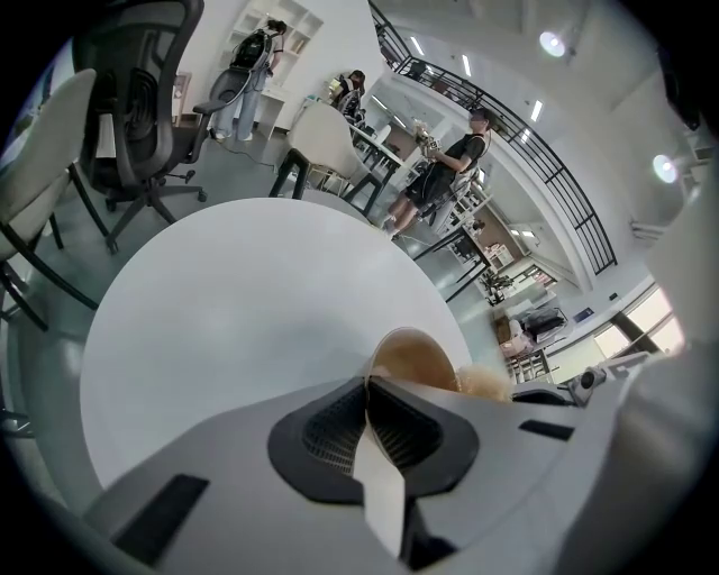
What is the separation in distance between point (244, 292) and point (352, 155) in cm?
91.0

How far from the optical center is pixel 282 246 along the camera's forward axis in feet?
0.561

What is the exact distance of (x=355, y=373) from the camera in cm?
15.5

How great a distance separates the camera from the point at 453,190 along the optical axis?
1.307 m

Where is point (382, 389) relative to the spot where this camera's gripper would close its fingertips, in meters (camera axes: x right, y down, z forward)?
(0.004, 0.007, -0.016)

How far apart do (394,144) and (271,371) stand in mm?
5776

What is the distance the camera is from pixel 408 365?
15.1 cm

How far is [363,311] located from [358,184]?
2.796 ft

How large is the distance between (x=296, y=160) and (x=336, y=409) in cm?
61.0

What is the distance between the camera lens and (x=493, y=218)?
3.590 meters

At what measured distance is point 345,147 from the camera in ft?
2.257

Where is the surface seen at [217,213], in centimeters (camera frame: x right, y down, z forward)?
(-15.0, -7.9, 13.5)

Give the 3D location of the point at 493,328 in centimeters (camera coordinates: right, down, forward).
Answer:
(279.9, 81.4, 303.3)

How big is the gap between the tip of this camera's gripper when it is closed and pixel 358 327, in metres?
0.076

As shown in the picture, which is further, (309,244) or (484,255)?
(484,255)

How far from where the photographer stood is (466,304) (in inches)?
102.91

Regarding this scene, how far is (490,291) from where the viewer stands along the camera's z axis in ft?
13.078

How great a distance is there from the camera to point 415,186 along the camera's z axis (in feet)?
4.553

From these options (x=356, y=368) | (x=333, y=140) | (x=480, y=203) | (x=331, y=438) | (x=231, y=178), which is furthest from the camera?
(x=480, y=203)

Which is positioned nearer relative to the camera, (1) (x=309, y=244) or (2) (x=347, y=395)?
(2) (x=347, y=395)

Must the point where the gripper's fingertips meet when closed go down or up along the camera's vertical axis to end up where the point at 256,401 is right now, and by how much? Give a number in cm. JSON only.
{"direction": "down", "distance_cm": 2.5}

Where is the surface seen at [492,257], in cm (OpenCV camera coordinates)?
(356.3, -89.3, 392.1)

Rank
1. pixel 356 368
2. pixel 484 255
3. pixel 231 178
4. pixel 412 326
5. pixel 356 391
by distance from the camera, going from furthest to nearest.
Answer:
pixel 484 255 → pixel 231 178 → pixel 412 326 → pixel 356 368 → pixel 356 391

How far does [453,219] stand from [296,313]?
4.498 m

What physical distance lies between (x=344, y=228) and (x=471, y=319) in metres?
2.855

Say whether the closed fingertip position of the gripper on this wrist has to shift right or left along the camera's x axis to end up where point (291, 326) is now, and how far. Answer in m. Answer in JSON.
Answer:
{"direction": "left", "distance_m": 0.070}

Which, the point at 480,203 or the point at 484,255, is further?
the point at 480,203
